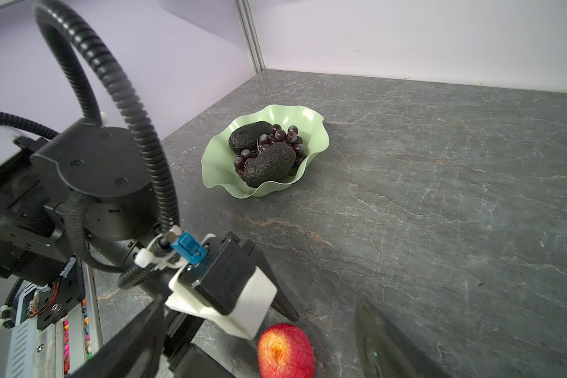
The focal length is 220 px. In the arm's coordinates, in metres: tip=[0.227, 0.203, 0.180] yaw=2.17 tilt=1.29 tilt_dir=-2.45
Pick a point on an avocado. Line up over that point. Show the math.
Avocado: at (269, 166)
Going straight down, the gripper lands at: (304, 369)
Offset right in the picture: about -0.012 m
Offset up in the picture: about 0.219 m
Picture right, in the arm's axes = (cos(yaw), sin(yaw)) = (cos(2.17), sin(2.17)) = (-0.564, 0.826)
Picture up, in the arm's axes = (-sin(yaw), cos(yaw)) = (-0.826, -0.564)
Move = offset right * picture right + offset up * picture up = -0.012 * (-0.564, 0.826) + 0.219 * (-0.826, -0.564) = (-0.174, -0.133) m
New position = tip + move = (0.227, 0.203) + (-0.174, -0.133) = (0.053, 0.070) m
Length of the move = sqrt((-0.174)^2 + (-0.133)^2) = 0.219 m
Lined up already (within 0.02 m)? 0.219 >= 0.02, so no
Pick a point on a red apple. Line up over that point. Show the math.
Red apple: at (284, 346)
Going straight down, the gripper lands at: (304, 369)
Offset right in the picture: about -0.013 m
Offset up in the picture: about 0.014 m
Picture right, in the arm's axes = (cos(yaw), sin(yaw)) = (cos(2.17), sin(2.17)) = (-0.564, 0.826)
Picture up, in the arm's axes = (-sin(yaw), cos(yaw)) = (-0.826, -0.564)
Move = offset right * picture right + offset up * picture up = -0.013 * (-0.564, 0.826) + 0.014 * (-0.826, -0.564) = (-0.004, -0.019) m
New position = tip + move = (0.227, 0.203) + (-0.004, -0.019) = (0.223, 0.184) m
Length of the move = sqrt((-0.004)^2 + (-0.019)^2) = 0.019 m
Lined up already (within 0.02 m)? 0.019 < 0.02, so yes
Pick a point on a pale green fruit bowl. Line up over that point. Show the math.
Pale green fruit bowl: at (219, 175)
Going straight down, the gripper lands at: (304, 369)
Offset right in the picture: about -0.108 m
Offset up in the picture: about 0.264 m
Picture right, in the arm's axes = (cos(yaw), sin(yaw)) = (cos(2.17), sin(2.17)) = (-0.564, 0.826)
Picture up, in the arm's axes = (-sin(yaw), cos(yaw)) = (-0.826, -0.564)
Move = offset right * picture right + offset up * picture up = -0.108 * (-0.564, 0.826) + 0.264 * (-0.826, -0.564) = (-0.157, -0.238) m
New position = tip + move = (0.227, 0.203) + (-0.157, -0.238) = (0.070, -0.035) m
Length of the move = sqrt((-0.157)^2 + (-0.238)^2) = 0.285 m
Lined up already (within 0.02 m)? 0.285 >= 0.02, so no
